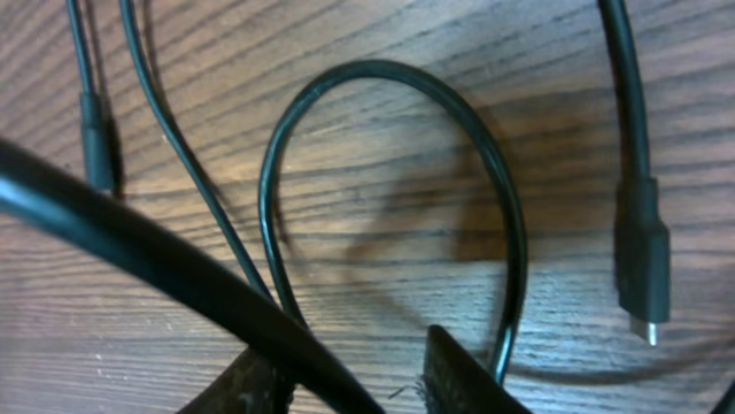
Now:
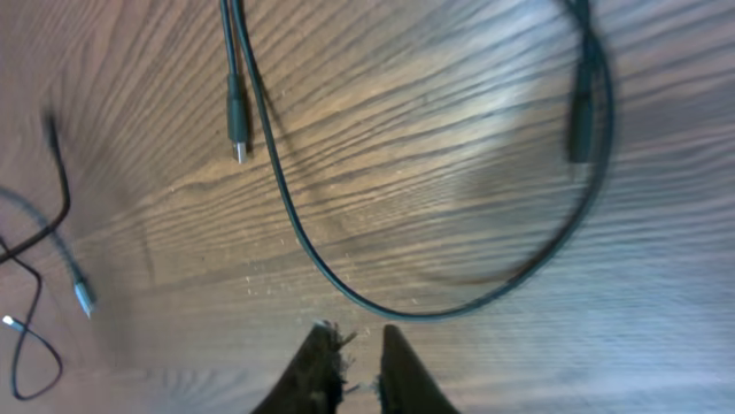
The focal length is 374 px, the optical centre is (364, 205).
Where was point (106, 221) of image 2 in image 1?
out of view
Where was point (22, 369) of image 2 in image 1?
out of view
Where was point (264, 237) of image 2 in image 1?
[125, 311]
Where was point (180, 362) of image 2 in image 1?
out of view
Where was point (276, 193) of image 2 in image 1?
hidden
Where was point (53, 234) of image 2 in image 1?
out of view
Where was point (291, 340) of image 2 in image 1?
out of view
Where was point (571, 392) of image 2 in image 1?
out of view
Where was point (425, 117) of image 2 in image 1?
[354, 217]
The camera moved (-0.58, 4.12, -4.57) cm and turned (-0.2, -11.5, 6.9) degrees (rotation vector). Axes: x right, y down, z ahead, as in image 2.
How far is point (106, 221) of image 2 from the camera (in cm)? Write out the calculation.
Same point in image 1: out of view, so can't triangulate
Depth ≈ 34.7 cm
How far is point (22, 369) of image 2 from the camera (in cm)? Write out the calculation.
Same point in image 1: out of view, so can't triangulate
Depth ≈ 69.5 cm
